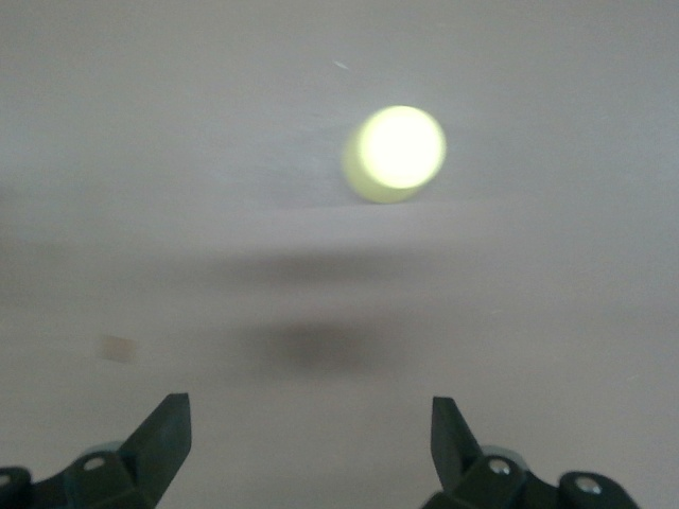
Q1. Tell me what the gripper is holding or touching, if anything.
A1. The gripper isn't holding anything; its fingers are open and empty.

Q2. Give me the in-plane correction for aiming the gripper at the yellow cup at (394, 152).
A2. 4.7 centimeters right, 11.6 centimeters up.

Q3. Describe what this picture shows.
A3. A bright yellowish-white, cup-like round object sits on a plain greyish surface, with two dark gripper fingers at the bottom of the view.

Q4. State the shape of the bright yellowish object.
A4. It looks cylindrical with a round end.

